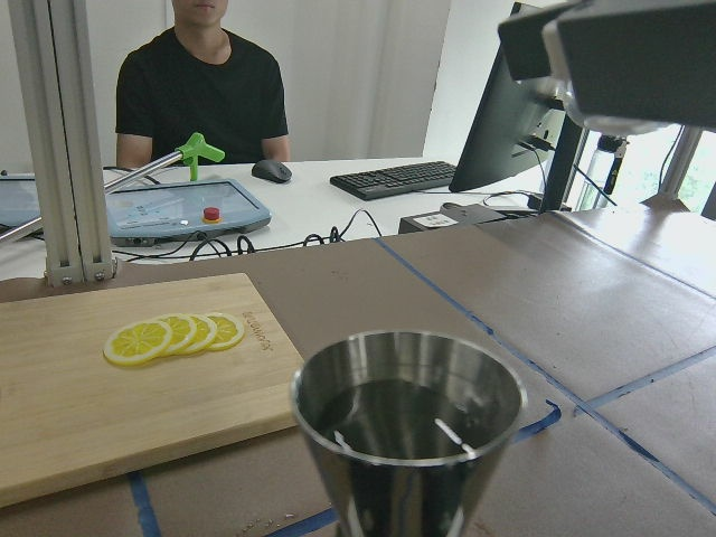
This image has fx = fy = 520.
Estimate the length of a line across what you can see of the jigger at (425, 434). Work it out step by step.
Physical size ≈ 4.8 cm
Edge pixels: (303, 434), (511, 434)
Size in pixels = 511 − 303 = 208 px
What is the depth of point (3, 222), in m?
0.844
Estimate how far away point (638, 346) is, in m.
0.623
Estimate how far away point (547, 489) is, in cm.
41.2
